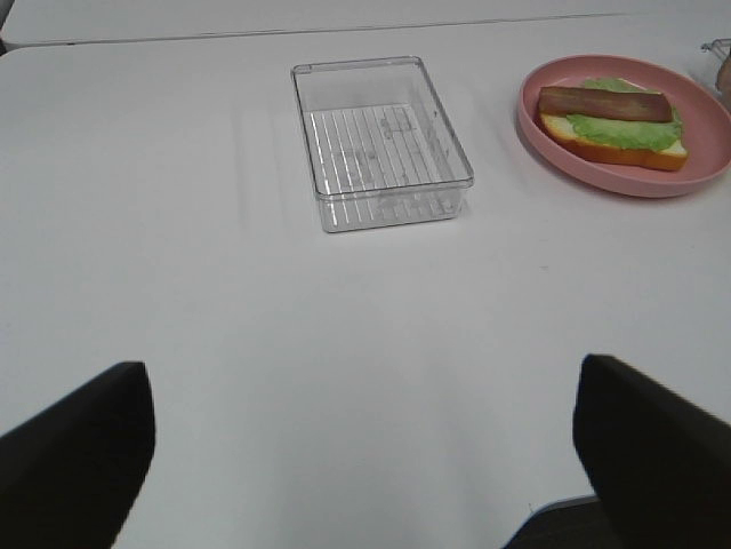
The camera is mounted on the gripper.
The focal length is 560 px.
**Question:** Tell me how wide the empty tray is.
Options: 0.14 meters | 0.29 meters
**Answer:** 0.14 meters

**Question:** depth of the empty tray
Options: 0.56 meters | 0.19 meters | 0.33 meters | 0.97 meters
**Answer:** 0.56 meters

